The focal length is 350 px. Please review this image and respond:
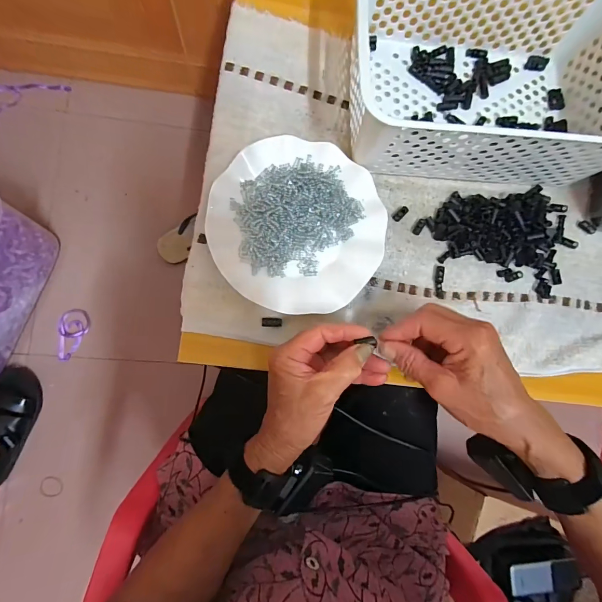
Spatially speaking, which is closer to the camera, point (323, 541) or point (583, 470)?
point (583, 470)

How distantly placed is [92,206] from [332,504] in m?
0.810

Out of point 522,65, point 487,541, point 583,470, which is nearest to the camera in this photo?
point 583,470

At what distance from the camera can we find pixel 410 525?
399mm

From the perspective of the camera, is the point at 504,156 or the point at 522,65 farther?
the point at 522,65

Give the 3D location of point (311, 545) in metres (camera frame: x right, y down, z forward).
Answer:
(0.009, 0.229, 0.325)

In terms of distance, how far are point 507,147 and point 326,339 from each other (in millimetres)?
247

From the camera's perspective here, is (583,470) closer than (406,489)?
Yes

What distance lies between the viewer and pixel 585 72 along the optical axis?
1.340ft

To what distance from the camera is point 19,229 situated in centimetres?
71.8

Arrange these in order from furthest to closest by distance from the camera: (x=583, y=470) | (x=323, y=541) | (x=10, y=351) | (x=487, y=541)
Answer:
1. (x=10, y=351)
2. (x=487, y=541)
3. (x=323, y=541)
4. (x=583, y=470)

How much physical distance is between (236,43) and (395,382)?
0.411 m

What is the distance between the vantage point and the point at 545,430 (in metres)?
0.264

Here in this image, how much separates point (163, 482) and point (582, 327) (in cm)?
52.0

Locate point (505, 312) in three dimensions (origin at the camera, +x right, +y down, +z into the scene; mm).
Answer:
(233, 13, 394)

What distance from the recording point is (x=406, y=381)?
32.3 cm

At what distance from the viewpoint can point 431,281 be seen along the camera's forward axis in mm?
393

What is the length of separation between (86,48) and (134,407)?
824 millimetres

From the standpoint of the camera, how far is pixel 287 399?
28.7cm

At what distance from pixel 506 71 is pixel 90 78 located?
928mm

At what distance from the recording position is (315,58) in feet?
1.335

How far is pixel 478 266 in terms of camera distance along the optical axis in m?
0.404

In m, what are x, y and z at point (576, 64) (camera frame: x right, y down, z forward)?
(0.331, -0.285, 0.417)
